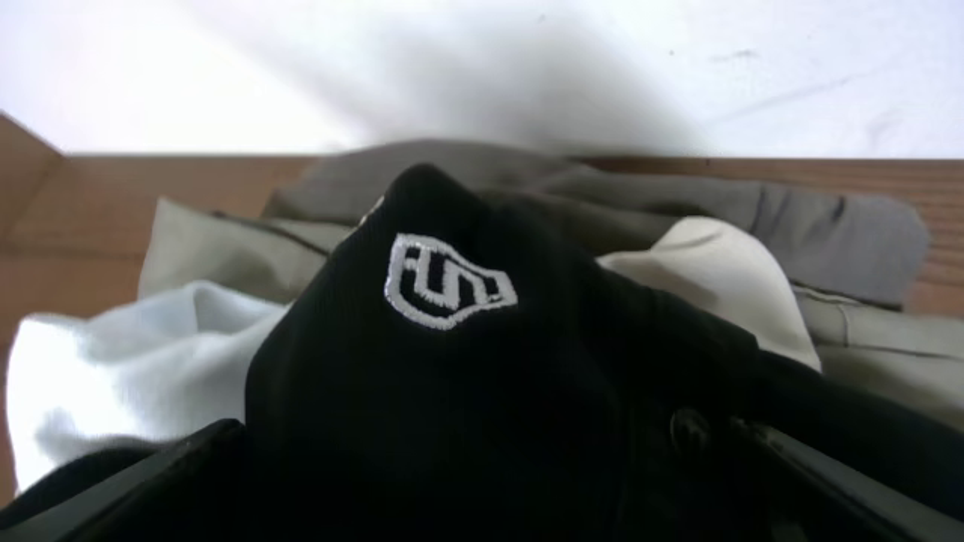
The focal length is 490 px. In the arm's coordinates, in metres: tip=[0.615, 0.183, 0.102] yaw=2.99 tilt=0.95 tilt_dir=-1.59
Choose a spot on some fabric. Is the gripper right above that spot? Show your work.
Fabric: at (845, 241)
Spot straight below the gripper: (534, 486)
Error right in the picture ≈ 0.103 m
Error up in the picture ≈ 0.063 m
Picture right, in the arm's axes = (cos(yaw), sin(yaw)) = (cos(2.99), sin(2.99)) = (-0.989, 0.151)
Picture up, in the arm's axes = (-sin(yaw), cos(yaw)) = (-0.151, -0.989)
Move = error right · picture right + error up · picture up = 0.103 · (-0.989, 0.151) + 0.063 · (-0.151, -0.989) = (-0.111, -0.047) m
Target = tip + move = (0.615, 0.183) + (-0.111, -0.047) = (0.504, 0.136) m
Length of the move = √((-0.111)² + (-0.047)²) = 0.121 m
Lined up (within 0.02 m)? 0.121 ≥ 0.02, so no
